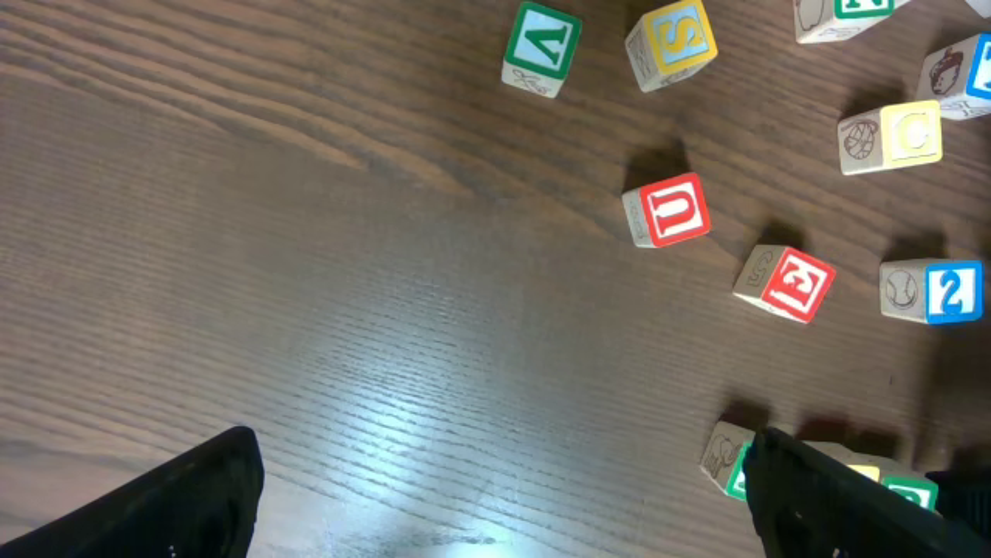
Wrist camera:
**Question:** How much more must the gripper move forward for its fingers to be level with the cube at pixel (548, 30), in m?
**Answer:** 0.189 m.

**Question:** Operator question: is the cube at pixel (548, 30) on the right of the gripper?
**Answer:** Yes.

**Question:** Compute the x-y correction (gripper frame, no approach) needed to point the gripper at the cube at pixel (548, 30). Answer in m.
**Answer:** 0.023 m to the right, then 0.074 m up.

